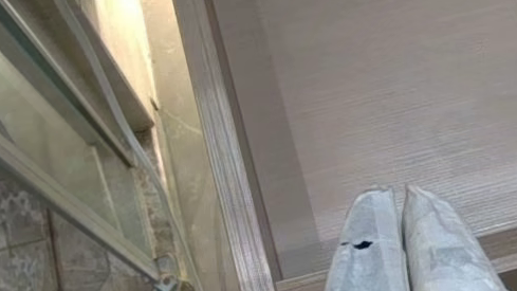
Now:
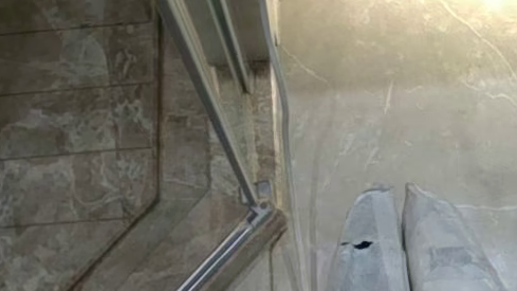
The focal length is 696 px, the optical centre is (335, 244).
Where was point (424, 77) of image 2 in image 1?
hidden
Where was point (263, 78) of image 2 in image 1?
[147, 148]
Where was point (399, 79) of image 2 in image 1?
hidden
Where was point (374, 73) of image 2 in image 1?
hidden
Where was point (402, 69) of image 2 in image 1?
hidden
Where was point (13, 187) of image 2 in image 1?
out of view
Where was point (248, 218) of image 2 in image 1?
out of view
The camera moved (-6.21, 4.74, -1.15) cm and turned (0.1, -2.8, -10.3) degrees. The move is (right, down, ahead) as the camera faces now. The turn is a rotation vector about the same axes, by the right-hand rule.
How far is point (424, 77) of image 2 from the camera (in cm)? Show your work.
Match in image 1: hidden, so can't triangulate
Estimated depth ≈ 76.8 cm
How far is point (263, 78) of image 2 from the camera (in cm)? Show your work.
Match in image 1: (147, 148)
Lens distortion: small
With the camera's turn undone = (147, 148) rotated by (-0.1, 2.8, 10.3) degrees = (203, 122)
Disparity in x = 203 - 263 = -60 px
Pixels from centre = 203 - 335 = -132 px
Depth = (focal length * move right - pixels from centre * move ahead) / disparity = (696 * (-6.21) - (-132) * (-1.15)) / (-60) = (-4322.16 - 151.8) / (-60) = -4473.96 / (-60) = 74.6 cm
